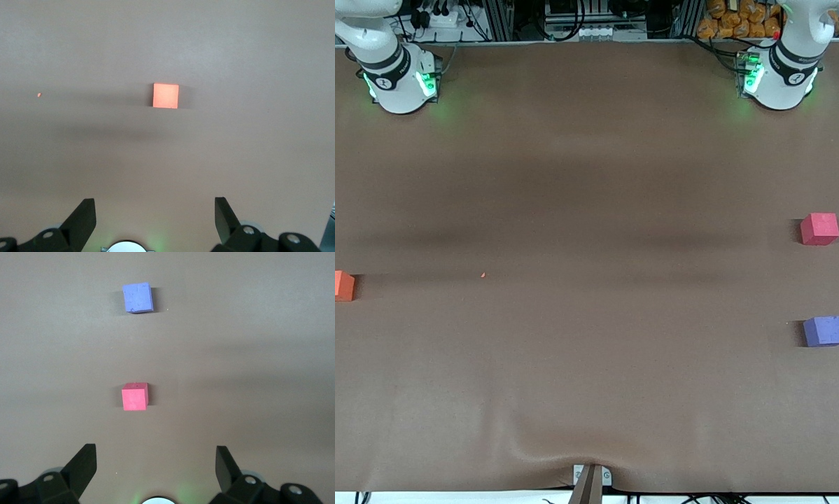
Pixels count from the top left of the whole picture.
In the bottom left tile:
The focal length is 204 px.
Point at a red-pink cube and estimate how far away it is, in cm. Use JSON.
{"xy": [135, 396], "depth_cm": 53.3}
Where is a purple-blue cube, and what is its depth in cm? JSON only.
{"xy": [137, 298], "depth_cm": 47.0}
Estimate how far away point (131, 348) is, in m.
0.558
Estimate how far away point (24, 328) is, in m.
0.546
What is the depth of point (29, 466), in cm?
66.0
